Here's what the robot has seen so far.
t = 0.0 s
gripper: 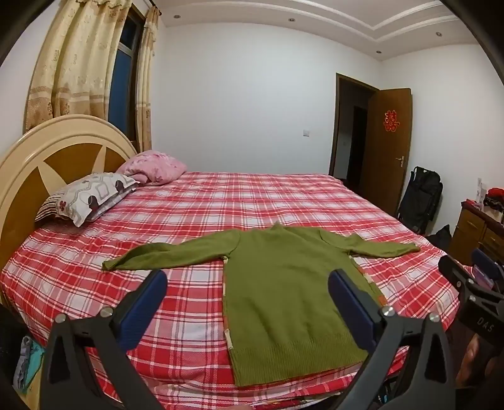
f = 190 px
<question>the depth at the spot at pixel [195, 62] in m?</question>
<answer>1.8 m</answer>
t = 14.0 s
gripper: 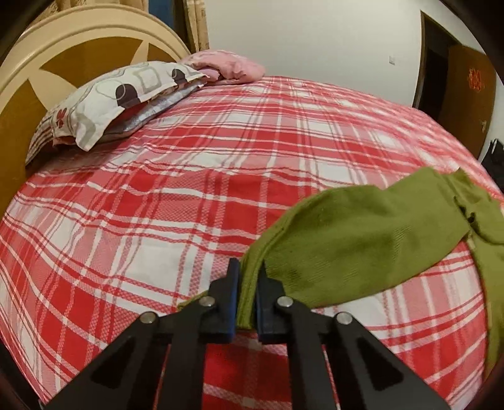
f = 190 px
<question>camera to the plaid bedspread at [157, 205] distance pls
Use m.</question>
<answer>0.2 m</answer>
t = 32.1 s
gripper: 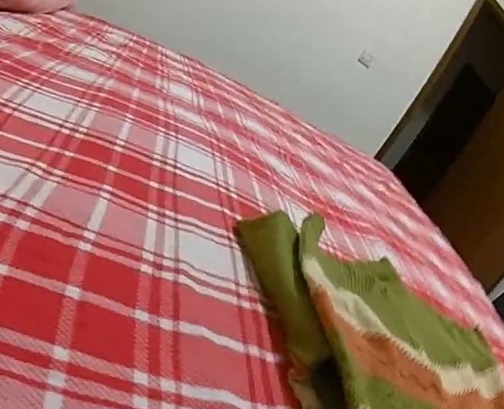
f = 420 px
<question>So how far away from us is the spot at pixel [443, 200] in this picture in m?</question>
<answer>3.0 m</answer>
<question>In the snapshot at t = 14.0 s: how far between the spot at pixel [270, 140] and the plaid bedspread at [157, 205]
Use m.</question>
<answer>0.2 m</answer>
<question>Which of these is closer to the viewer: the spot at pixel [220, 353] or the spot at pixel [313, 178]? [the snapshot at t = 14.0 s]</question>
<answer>The spot at pixel [220, 353]</answer>
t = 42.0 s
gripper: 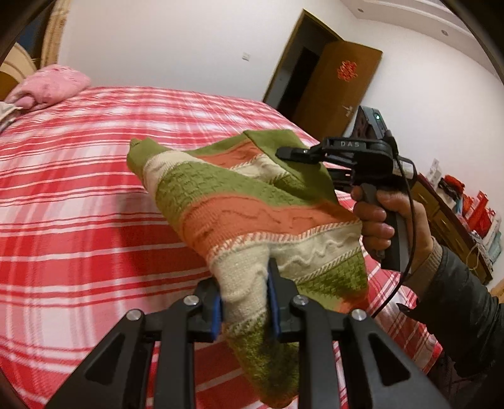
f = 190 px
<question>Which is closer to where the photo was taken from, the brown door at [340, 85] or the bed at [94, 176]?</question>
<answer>The bed</answer>
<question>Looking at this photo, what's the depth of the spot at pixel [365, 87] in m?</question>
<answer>1.7 m</answer>
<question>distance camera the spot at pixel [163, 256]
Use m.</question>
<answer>0.2 m</answer>
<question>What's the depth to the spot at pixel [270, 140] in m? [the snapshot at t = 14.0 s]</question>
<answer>0.3 m</answer>
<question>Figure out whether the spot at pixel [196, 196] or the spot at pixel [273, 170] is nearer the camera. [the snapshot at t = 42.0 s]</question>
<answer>The spot at pixel [196, 196]</answer>
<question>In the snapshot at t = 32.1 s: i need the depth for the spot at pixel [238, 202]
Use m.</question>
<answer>0.4 m</answer>
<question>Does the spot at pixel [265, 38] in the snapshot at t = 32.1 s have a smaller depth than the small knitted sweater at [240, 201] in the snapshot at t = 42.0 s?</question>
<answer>No</answer>
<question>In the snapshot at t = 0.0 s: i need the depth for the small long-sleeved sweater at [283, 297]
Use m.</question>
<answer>0.4 m</answer>
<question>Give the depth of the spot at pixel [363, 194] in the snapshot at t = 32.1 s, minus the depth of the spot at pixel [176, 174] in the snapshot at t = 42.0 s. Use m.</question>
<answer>0.7 m</answer>
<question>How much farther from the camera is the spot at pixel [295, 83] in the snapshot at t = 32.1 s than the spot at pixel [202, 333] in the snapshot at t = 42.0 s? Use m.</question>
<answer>2.2 m</answer>
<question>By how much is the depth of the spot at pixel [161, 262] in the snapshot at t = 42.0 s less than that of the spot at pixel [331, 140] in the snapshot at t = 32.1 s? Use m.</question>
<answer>1.2 m</answer>
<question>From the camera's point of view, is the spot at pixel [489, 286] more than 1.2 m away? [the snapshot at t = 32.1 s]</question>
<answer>Yes</answer>
